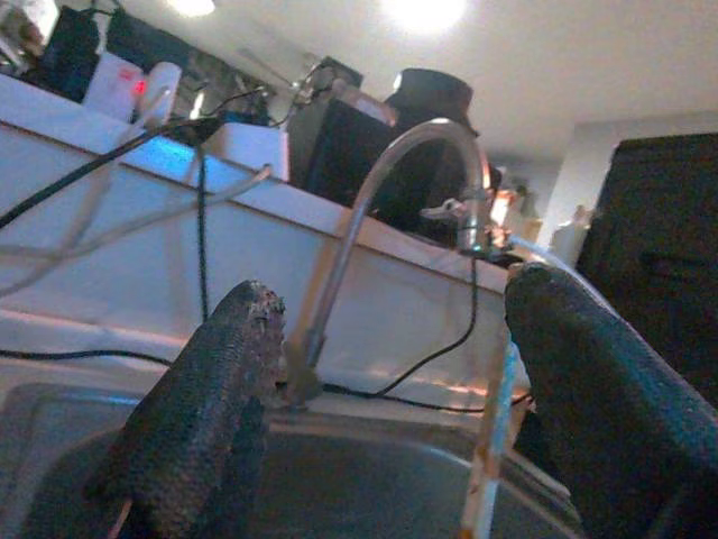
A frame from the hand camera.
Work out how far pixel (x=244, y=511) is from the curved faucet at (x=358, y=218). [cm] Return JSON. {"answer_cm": 43.9}
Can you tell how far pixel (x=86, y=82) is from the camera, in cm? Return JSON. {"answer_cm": 43.9}
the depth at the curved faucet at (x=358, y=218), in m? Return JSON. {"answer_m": 0.500}
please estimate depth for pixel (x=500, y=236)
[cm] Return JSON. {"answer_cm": 37.2}
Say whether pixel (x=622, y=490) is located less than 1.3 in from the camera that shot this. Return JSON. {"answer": false}
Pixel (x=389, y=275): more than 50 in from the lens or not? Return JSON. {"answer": false}
